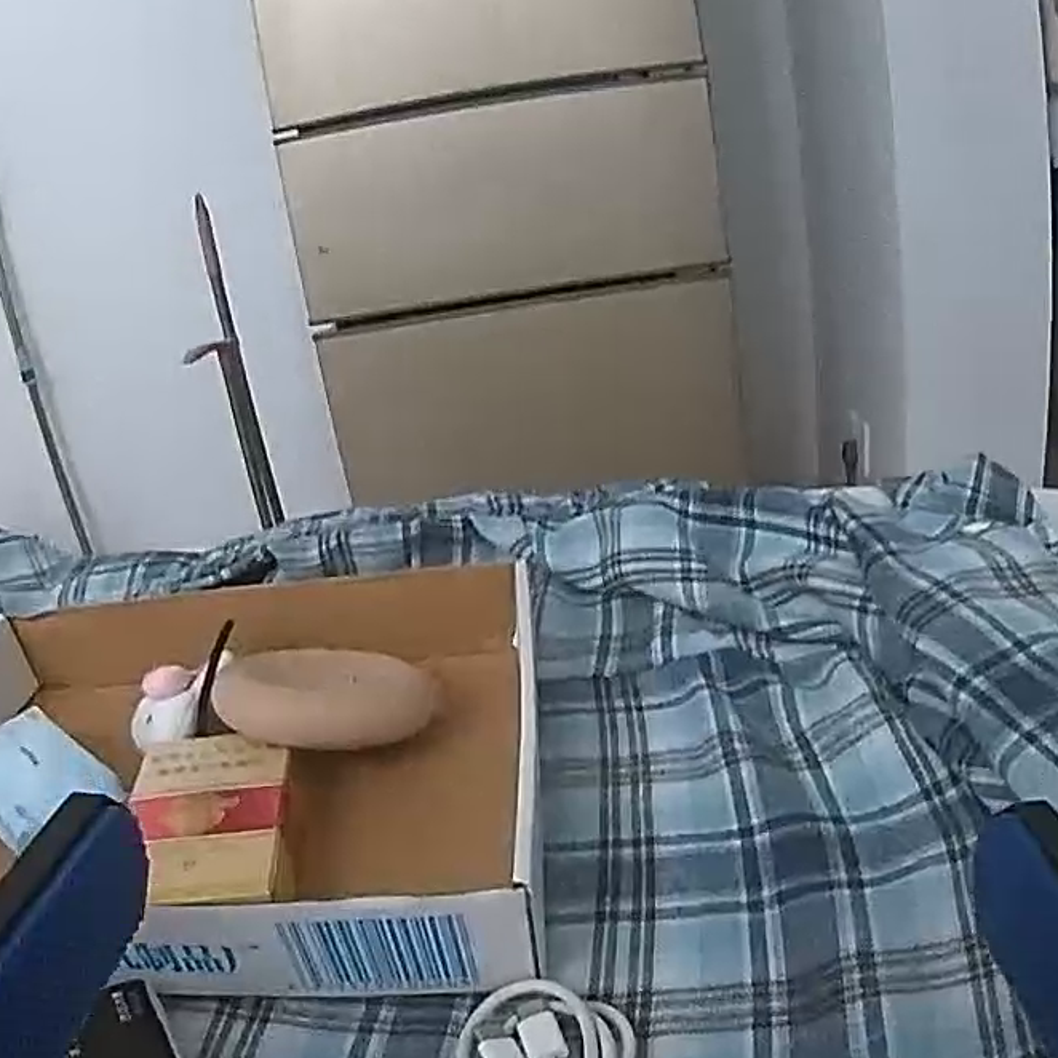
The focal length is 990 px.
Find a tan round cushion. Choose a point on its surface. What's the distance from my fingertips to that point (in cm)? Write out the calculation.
Where the fingertips would meet: at (558, 792), depth ~ 12.9 cm
Tan round cushion: at (275, 697), depth ~ 32.0 cm
Forward = object depth - fingertip depth = 32.0 - 12.9 = 19.1 cm
Right of the fingertips ~ -9.4 cm
Down from the fingertips ~ 2.3 cm
Straight-line distance = sqrt(forward**2 + right**2 + down**2) = sqrt(19.1**2 + (-9.4)**2 + 2.3**2) = 21.4 cm
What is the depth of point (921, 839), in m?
0.263
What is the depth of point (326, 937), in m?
0.229
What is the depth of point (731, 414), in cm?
123.3
